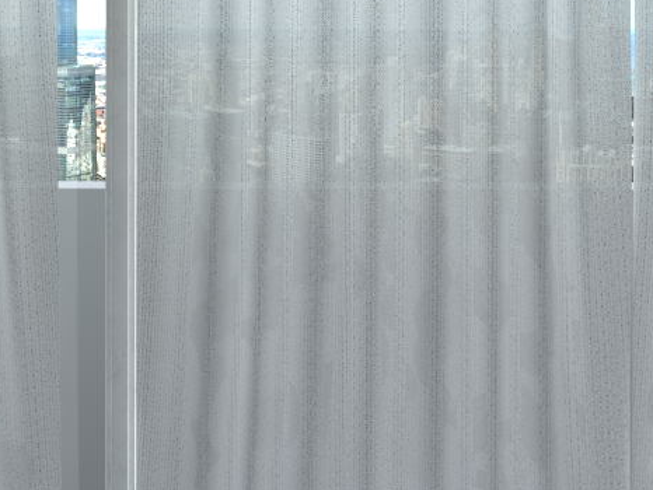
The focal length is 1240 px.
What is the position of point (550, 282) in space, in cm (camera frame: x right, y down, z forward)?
(50, 8, 277)

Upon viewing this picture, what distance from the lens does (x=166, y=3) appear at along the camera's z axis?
271 centimetres

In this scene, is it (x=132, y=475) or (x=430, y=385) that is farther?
(x=132, y=475)

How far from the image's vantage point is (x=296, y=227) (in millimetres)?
2810

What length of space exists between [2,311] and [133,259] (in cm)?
32

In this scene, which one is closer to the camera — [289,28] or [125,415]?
[289,28]

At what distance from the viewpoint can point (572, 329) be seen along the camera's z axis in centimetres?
284

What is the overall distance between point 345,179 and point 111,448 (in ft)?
2.77

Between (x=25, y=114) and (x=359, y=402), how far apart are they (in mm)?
998

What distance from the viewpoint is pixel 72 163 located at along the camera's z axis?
2915 mm

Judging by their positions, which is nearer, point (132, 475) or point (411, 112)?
point (411, 112)

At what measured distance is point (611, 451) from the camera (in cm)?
286

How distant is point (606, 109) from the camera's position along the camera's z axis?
277 centimetres

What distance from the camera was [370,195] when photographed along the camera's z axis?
2766mm

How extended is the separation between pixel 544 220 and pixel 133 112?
0.97 meters

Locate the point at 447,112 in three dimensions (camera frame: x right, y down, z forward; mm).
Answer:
(270, -295, 2735)

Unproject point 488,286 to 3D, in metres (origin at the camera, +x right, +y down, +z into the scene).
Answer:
(0.36, 0.09, 2.80)

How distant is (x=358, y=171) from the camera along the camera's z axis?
2.79 metres

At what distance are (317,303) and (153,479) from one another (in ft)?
1.80

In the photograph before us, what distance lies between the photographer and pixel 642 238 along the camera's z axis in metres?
2.79

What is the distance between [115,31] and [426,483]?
4.10ft
